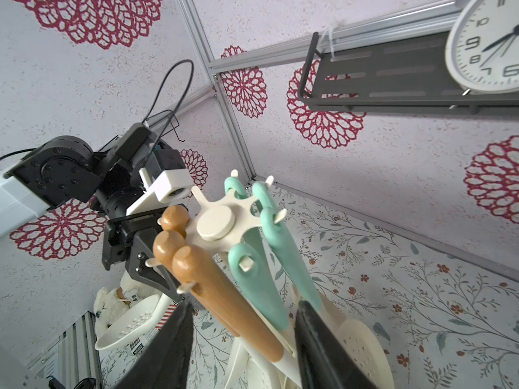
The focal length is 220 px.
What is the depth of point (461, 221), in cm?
45.3
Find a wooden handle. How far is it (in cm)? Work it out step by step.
Pixel: (175, 218)
Opposite edges: (162, 214), (187, 223)
Apparent span = sqrt((187 - 162)^2 + (223 - 214)^2) = 27 px
Real span: about 2.0 cm
Depth = focal length * real span / apparent span = 220 * 2.0 / 27 = 16.3 cm
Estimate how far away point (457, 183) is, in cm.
41.7
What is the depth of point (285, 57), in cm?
49.0
